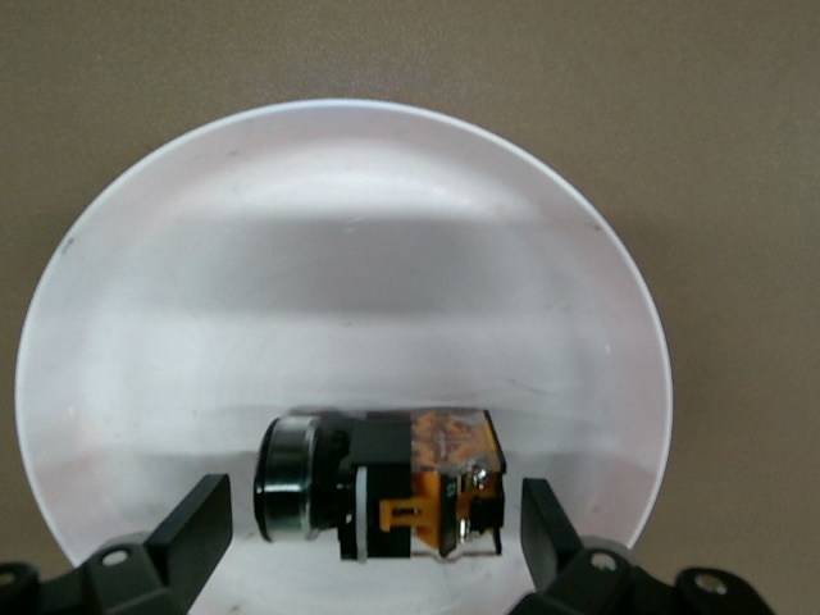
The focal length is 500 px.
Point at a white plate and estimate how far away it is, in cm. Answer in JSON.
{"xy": [340, 253], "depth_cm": 15.1}
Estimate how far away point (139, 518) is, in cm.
15.7
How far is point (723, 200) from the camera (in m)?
0.153
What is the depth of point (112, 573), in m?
0.101
